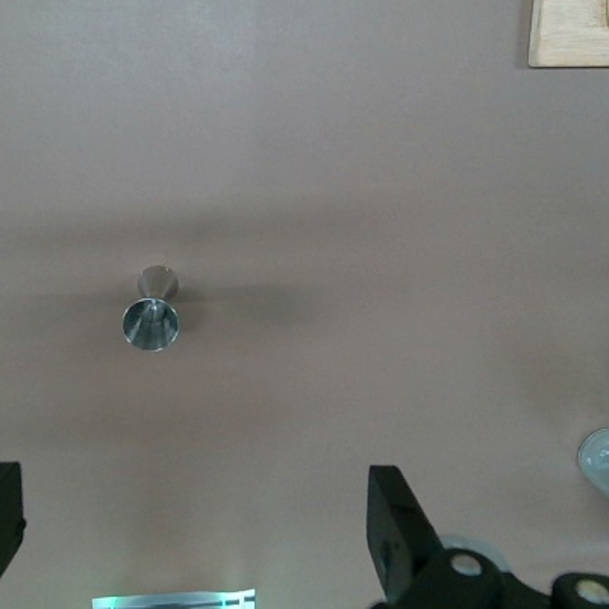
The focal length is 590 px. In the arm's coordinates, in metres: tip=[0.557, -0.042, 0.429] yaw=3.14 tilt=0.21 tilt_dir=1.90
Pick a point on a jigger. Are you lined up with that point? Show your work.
Jigger: at (150, 321)
Where the gripper would land: (194, 192)
Offset right in the image ≈ -0.040 m
Offset up in the image ≈ -0.089 m
Image right, in the arm's axes = (cos(yaw), sin(yaw)) = (cos(3.14), sin(3.14)) = (-1.000, 0.002)
Image up, in the arm's axes = (-sin(yaw), cos(yaw)) = (-0.002, -1.000)
Move = offset right × image right + offset up × image up = -0.040 × (-1.000, 0.002) + (-0.089) × (-0.002, -1.000) = (0.040, 0.089) m
Goal = tip + move = (0.557, -0.042) + (0.040, 0.089) = (0.597, 0.047) m
Distance to move = √(0.040² + 0.089²) = 0.098 m
Lined up (within 0.02 m)? 0.098 ≥ 0.02, so no
